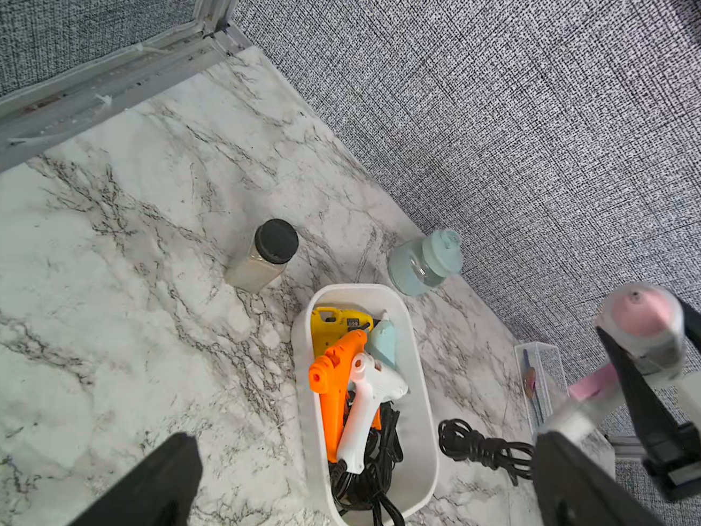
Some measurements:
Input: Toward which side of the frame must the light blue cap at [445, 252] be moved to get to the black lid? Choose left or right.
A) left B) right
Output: A
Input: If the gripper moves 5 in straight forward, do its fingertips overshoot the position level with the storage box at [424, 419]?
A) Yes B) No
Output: B
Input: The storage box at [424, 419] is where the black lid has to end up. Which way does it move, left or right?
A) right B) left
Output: A
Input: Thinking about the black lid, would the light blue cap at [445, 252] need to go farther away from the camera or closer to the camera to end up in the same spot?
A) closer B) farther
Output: A
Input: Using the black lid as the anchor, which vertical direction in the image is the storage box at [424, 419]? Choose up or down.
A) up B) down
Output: B
